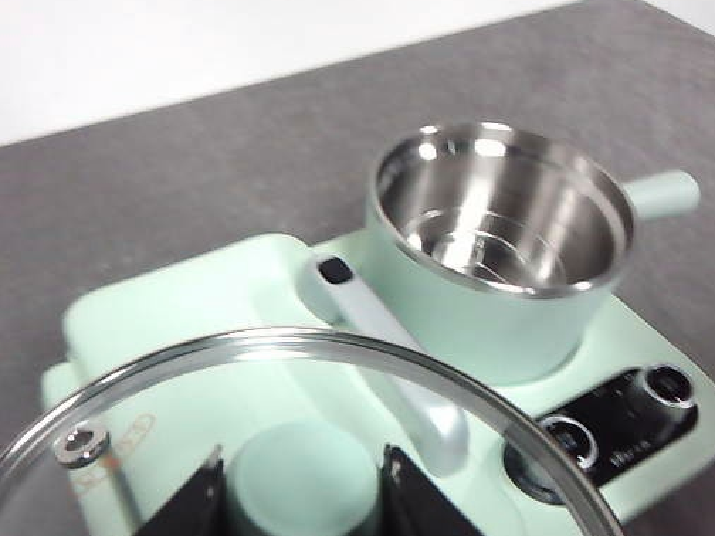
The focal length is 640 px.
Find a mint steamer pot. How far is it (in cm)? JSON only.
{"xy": [500, 240], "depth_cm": 45.2}
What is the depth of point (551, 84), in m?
0.764
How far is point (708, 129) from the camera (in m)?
0.713
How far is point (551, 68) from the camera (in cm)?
78.8
